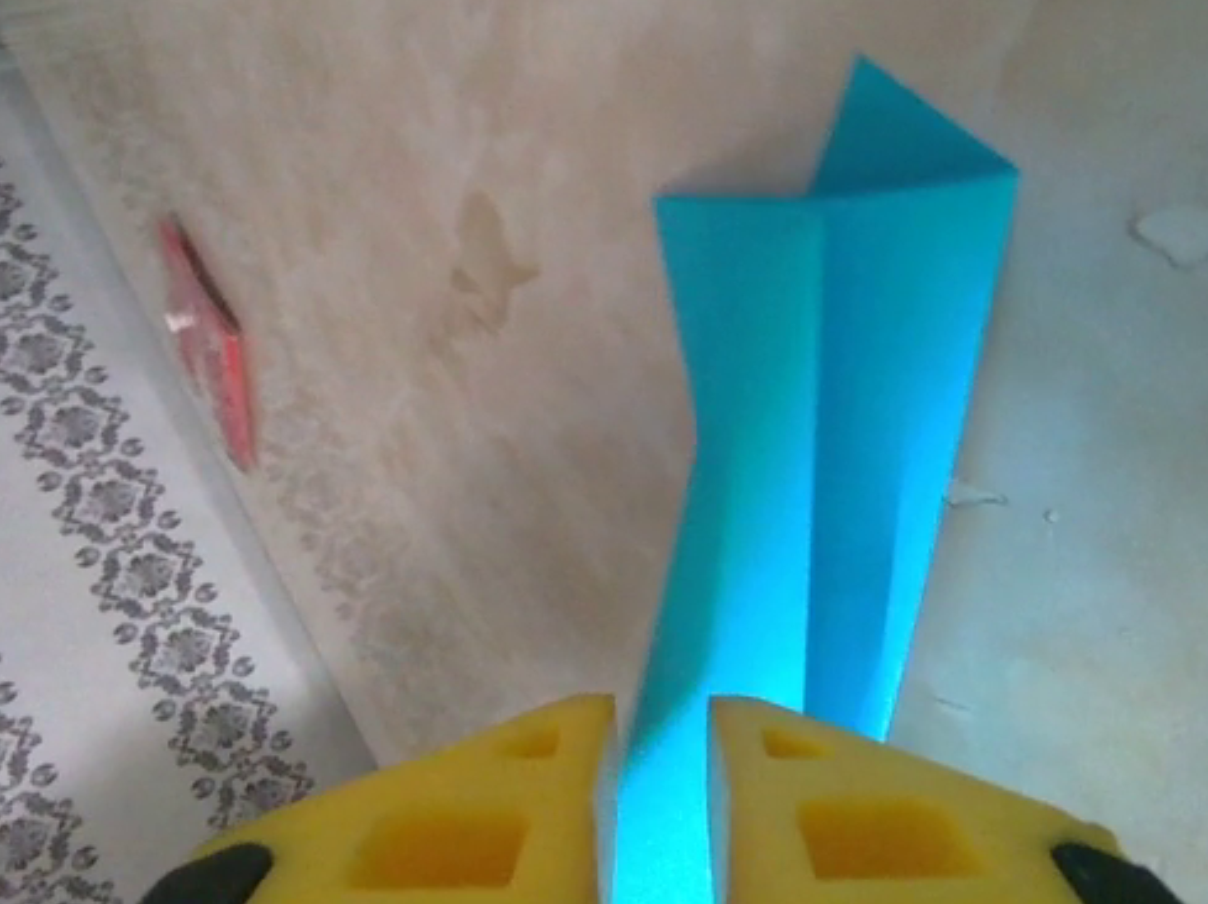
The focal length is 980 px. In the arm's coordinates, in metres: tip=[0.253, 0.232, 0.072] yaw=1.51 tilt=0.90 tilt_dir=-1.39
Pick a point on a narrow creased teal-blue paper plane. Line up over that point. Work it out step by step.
Narrow creased teal-blue paper plane: at (831, 305)
Where the gripper would land: (1041, 463)
Offset right in the image ≈ -0.030 m
Offset up in the image ≈ 0.013 m
Image right, in the arm's axes = (cos(yaw), sin(yaw)) = (cos(1.51), sin(1.51)) = (0.061, 0.998)
Image up, in the arm's axes = (-sin(yaw), cos(yaw)) = (-0.998, 0.061)
Move = offset right · image right + offset up · image up = -0.030 · (0.061, 0.998) + 0.013 · (-0.998, 0.061) = (-0.015, -0.029) m
New position = tip + move = (0.253, 0.232) + (-0.015, -0.029) = (0.238, 0.203) m
Length of the move = √((-0.015)² + (-0.029)²) = 0.033 m
Already lined up (within 0.02 m)? 0.033 ≥ 0.02, so no
